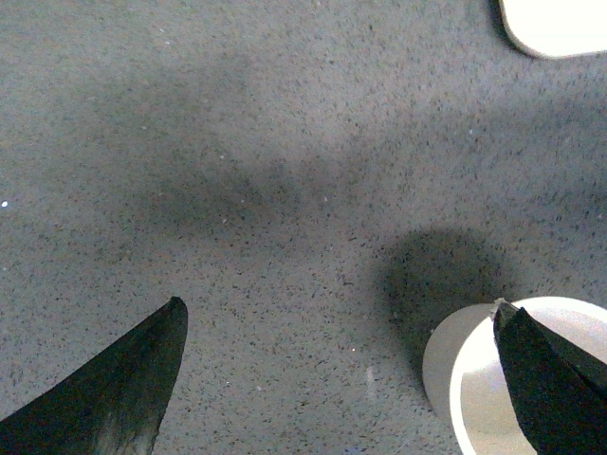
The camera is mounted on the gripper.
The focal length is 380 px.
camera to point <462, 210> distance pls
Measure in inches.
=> 10.7 inches
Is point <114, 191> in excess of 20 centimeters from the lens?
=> yes
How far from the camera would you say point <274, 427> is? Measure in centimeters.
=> 24.9 centimeters
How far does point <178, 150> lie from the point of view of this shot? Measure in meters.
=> 0.313 meters
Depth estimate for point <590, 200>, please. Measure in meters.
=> 0.264 meters
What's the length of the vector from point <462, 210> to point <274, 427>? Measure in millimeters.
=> 198 millimeters
